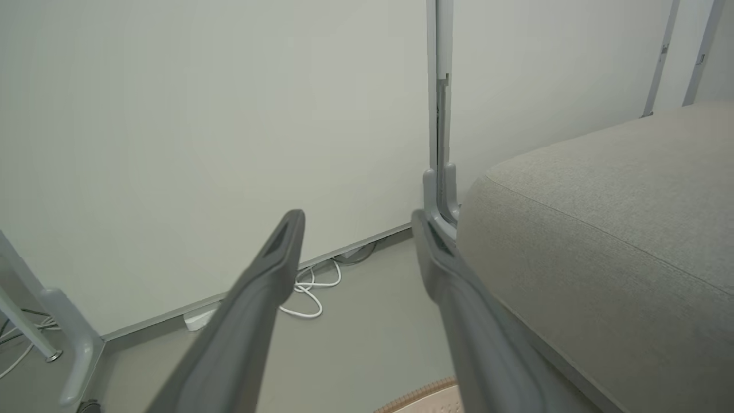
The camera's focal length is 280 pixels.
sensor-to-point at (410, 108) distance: 74.2 cm
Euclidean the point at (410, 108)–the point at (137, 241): 71.7 cm
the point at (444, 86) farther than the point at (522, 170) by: 24.1 cm
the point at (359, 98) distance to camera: 67.5 cm
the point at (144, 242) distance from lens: 59.7 cm
